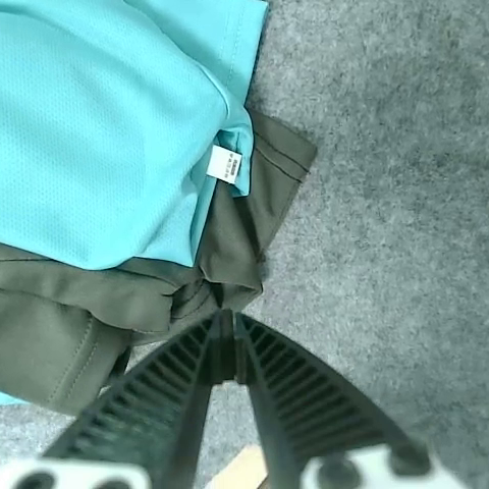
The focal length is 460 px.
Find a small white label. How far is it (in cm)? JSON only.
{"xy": [228, 166], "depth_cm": 19.4}
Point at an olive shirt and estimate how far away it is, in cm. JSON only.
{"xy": [7, 337], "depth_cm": 18.5}
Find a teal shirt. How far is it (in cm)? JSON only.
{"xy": [69, 133], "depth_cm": 16.9}
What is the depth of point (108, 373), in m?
0.210
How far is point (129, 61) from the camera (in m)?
0.182
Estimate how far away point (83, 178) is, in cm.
17.0
